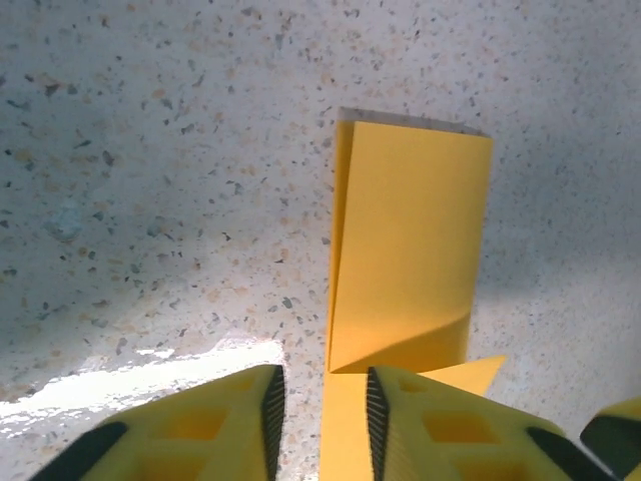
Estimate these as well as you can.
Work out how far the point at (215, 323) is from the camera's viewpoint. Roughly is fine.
The depth is 13 centimeters.
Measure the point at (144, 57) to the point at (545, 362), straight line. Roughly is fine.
31 centimeters or so.
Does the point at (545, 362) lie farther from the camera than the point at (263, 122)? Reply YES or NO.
YES.
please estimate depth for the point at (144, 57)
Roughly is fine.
About 10 centimeters from the camera.
